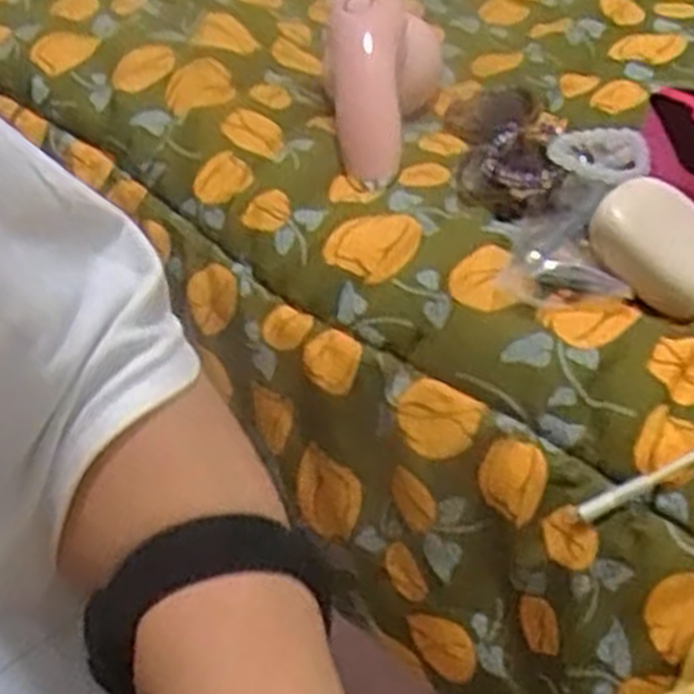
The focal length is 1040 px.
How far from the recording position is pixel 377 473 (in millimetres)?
516

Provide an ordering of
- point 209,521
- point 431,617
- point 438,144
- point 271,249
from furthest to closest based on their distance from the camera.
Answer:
point 438,144 → point 271,249 → point 431,617 → point 209,521

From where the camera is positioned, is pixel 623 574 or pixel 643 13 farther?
pixel 643 13

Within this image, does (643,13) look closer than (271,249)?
No

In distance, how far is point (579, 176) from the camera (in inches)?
22.48

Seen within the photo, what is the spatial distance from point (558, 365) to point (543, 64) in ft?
1.00

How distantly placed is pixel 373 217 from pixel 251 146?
10.4 centimetres

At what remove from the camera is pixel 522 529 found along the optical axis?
473 millimetres

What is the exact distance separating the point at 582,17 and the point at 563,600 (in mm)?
460

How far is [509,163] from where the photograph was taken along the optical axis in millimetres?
594

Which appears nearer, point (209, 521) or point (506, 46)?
point (209, 521)

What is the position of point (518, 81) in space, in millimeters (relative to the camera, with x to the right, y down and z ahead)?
(114, -176, 696)

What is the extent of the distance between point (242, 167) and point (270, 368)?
13.5 cm

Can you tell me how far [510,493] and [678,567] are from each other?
0.274 ft

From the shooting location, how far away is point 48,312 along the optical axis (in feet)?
0.99

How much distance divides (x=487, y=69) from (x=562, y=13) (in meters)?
0.09

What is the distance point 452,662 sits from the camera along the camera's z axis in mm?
503

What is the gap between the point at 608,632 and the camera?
17.40 inches

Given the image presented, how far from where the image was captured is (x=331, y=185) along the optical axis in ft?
2.00

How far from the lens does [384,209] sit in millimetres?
578

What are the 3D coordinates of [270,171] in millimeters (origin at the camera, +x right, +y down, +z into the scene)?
(-45, -103, 617)

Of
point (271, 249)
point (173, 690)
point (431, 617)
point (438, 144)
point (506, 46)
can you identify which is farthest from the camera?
point (506, 46)

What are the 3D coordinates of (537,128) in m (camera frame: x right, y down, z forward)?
(0.115, -0.131, 0.628)
